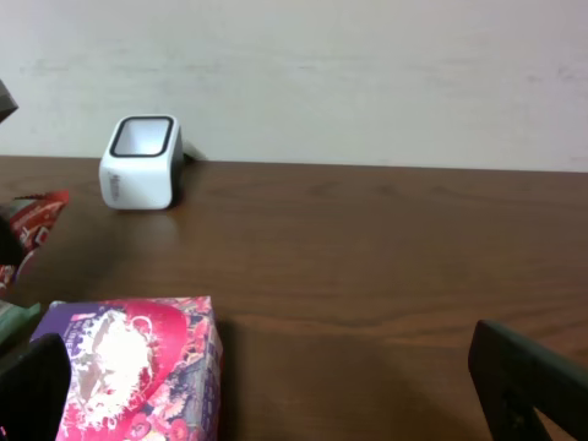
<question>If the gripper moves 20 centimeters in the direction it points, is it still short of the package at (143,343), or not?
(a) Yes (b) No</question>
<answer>b</answer>
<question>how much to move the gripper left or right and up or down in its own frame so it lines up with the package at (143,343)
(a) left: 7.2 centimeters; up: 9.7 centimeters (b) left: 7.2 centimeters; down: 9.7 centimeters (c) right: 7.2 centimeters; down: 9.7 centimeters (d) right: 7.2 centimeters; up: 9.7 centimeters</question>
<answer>b</answer>
